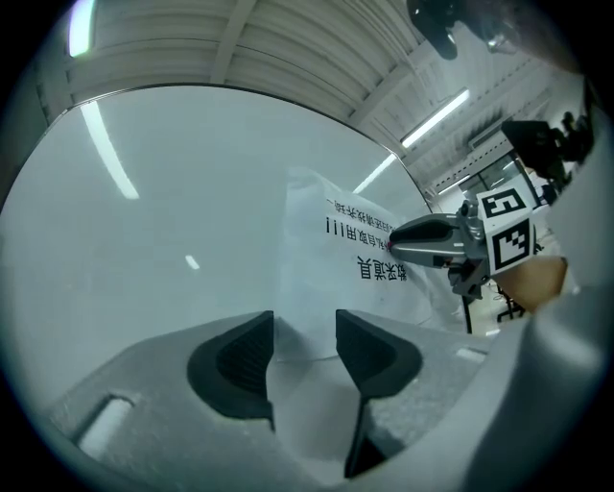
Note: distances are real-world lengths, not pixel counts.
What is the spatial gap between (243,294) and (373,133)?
9.559 feet

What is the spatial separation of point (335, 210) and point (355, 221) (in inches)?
1.38

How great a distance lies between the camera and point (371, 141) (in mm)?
455

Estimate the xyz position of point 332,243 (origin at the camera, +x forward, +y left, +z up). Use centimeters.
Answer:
(16.0, -2.7, 0.1)

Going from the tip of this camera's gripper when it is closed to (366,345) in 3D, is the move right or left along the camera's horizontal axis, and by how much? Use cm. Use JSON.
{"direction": "right", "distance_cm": 2.1}

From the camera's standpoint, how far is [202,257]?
9.6cm

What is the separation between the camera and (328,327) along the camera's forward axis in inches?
4.79

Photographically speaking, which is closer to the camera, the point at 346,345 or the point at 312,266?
the point at 346,345

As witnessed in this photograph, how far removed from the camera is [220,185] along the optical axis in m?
0.12

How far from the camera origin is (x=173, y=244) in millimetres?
88

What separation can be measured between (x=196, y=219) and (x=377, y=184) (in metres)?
0.34

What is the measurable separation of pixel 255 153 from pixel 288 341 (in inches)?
8.18

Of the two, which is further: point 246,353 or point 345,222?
point 345,222

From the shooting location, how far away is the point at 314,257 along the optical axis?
0.14 meters

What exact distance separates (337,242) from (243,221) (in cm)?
10.2

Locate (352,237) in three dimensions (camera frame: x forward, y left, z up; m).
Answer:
(0.180, -0.057, 0.009)

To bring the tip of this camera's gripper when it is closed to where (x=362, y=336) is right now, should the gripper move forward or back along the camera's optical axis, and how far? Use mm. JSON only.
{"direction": "back", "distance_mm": 44}

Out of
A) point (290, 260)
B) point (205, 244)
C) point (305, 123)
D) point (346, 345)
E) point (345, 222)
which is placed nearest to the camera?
point (346, 345)

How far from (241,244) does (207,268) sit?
3.3 cm

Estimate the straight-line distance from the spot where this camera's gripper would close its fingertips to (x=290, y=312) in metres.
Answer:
0.02

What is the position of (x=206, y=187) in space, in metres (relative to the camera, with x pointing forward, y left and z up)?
(0.116, 0.096, 0.054)

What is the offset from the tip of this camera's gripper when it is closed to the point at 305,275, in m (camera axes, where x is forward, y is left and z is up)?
(0.021, 0.010, 0.025)

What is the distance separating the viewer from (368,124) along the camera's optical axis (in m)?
1.78

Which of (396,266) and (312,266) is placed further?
(396,266)

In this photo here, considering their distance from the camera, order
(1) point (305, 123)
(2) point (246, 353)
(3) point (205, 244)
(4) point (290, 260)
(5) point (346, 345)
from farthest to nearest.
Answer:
(1) point (305, 123)
(4) point (290, 260)
(3) point (205, 244)
(5) point (346, 345)
(2) point (246, 353)

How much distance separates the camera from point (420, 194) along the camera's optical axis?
513 mm

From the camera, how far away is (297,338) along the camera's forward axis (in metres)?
0.11
